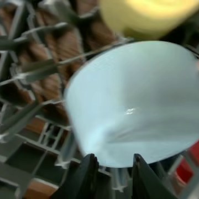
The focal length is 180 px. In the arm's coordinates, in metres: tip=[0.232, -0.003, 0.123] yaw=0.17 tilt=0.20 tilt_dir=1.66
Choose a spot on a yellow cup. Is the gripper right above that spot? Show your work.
Yellow cup: at (148, 13)
Going straight down, the gripper lands at: (113, 144)
Error right in the picture ≈ 0.018 m
Error up in the picture ≈ 0.078 m
Picture right, in the arm's axes = (cos(yaw), sin(yaw)) = (cos(0.17), sin(0.17)) = (0.986, 0.169)
Picture up, in the arm's axes = (-sin(yaw), cos(yaw)) = (-0.169, 0.986)
Move = error right * picture right + error up * picture up = 0.018 * (0.986, 0.169) + 0.078 * (-0.169, 0.986) = (0.005, 0.080) m
New position = tip + move = (0.232, -0.003) + (0.005, 0.080) = (0.237, 0.077) m
Distance to move = sqrt(0.005^2 + 0.080^2) = 0.080 m
Lined up (within 0.02 m)? 0.080 >= 0.02, so no
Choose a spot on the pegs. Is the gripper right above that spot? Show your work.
Pegs: at (120, 179)
Going straight down, the gripper lands at: (113, 144)
Error right in the picture ≈ 0.006 m
Error up in the picture ≈ -0.047 m
Picture right, in the arm's axes = (cos(yaw), sin(yaw)) = (cos(0.17), sin(0.17)) = (0.986, 0.169)
Picture up, in the arm's axes = (-sin(yaw), cos(yaw)) = (-0.169, 0.986)
Move = error right * picture right + error up * picture up = 0.006 * (0.986, 0.169) + (-0.047) * (-0.169, 0.986) = (0.014, -0.045) m
New position = tip + move = (0.232, -0.003) + (0.014, -0.045) = (0.246, -0.048) m
Distance to move = sqrt(0.014^2 + (-0.045)^2) = 0.047 m
Lined up (within 0.02 m)? 0.047 >= 0.02, so no
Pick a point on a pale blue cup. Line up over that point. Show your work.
Pale blue cup: at (142, 105)
Going straight down, the gripper lands at: (113, 144)
Error right in the picture ≈ 0.017 m
Error up in the picture ≈ 0.027 m
Picture right, in the arm's axes = (cos(yaw), sin(yaw)) = (cos(0.17), sin(0.17)) = (0.986, 0.169)
Picture up, in the arm's axes = (-sin(yaw), cos(yaw)) = (-0.169, 0.986)
Move = error right * picture right + error up * picture up = 0.017 * (0.986, 0.169) + 0.027 * (-0.169, 0.986) = (0.012, 0.029) m
New position = tip + move = (0.232, -0.003) + (0.012, 0.029) = (0.244, 0.026) m
Distance to move = sqrt(0.012^2 + 0.029^2) = 0.031 m
Already lined up (within 0.02 m)? 0.031 >= 0.02, so no
